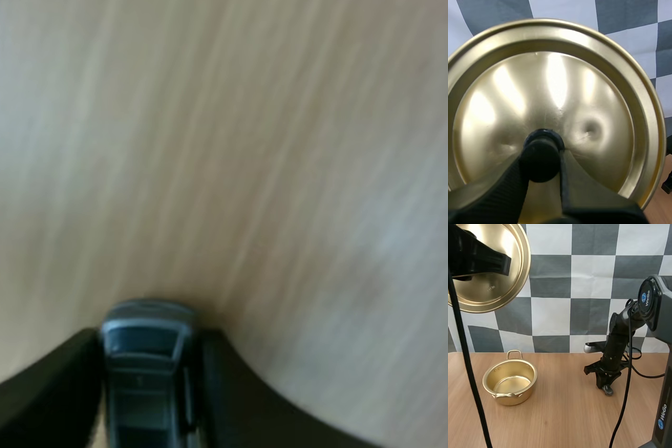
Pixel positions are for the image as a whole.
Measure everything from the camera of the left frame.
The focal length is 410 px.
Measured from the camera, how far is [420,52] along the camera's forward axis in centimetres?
7.3

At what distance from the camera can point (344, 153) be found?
7.8cm

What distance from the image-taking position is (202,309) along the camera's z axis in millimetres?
89

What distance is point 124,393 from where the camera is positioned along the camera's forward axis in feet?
0.29

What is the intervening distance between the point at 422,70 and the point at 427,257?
0.116 ft

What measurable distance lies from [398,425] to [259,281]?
0.158ft

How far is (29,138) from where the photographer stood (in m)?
0.08

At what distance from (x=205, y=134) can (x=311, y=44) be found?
25 mm

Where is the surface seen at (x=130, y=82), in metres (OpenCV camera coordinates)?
(-0.018, -0.027, 0.077)

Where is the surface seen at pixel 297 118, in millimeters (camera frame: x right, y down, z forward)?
(14, -19, 77)

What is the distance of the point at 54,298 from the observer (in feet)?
0.30

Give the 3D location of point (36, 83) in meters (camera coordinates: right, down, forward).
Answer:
(-0.037, -0.028, 0.078)

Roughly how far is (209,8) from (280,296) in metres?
0.06

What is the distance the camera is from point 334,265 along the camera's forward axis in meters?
0.09

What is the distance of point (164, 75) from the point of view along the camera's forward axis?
0.08 metres

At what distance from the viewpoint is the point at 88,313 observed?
0.09 m

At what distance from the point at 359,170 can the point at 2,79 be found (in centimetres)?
7.2
